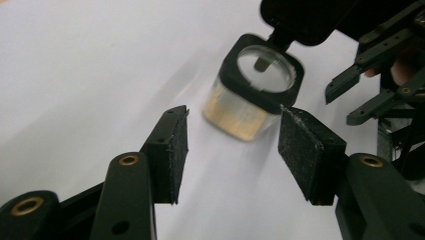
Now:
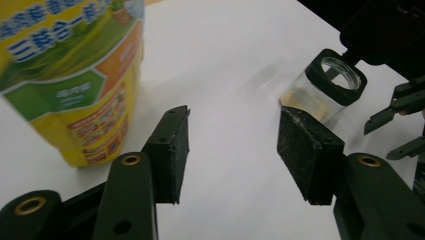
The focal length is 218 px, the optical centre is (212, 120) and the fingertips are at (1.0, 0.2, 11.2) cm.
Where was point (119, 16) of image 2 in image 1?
out of view
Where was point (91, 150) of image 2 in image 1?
out of view
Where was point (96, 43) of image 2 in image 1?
out of view
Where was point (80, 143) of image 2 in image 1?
out of view
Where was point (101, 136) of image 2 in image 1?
out of view
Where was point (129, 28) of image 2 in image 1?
out of view
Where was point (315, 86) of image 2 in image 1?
[236, 94]
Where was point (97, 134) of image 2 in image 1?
out of view
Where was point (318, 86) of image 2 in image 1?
[239, 94]
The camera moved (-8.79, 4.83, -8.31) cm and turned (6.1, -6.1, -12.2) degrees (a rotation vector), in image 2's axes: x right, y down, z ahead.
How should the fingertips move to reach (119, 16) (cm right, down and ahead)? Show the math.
In image 1: out of view, so can't triangulate
Estimated depth ≈ 12.4 cm
Right of the camera = (x - centre x) × depth / focal length = (119 - 212) × 12.4 / 218 = -5.3 cm
Down from the camera = (y - centre y) × depth / focal length = (16 - 120) × 12.4 / 218 = -5.9 cm
From the fingertips = (right, down, depth) - fingertips = (-5.3, -5.9, 12.4) - (1.0, 0.2, 11.2) = (-6.3, -6.1, 1.2) cm
Between the fingers? no
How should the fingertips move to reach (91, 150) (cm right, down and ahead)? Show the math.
In image 1: out of view, so can't triangulate
Estimated depth ≈ 17.9 cm
Right of the camera = (x - centre x) × depth / focal length = (91 - 212) × 17.9 / 218 = -9.9 cm
Down from the camera = (y - centre y) × depth / focal length = (150 - 120) × 17.9 / 218 = 2.5 cm
From the fingertips = (right, down, depth) - fingertips = (-9.9, 2.5, 17.9) - (1.0, 0.2, 11.2) = (-10.9, 2.3, 6.7) cm
Between the fingers? no
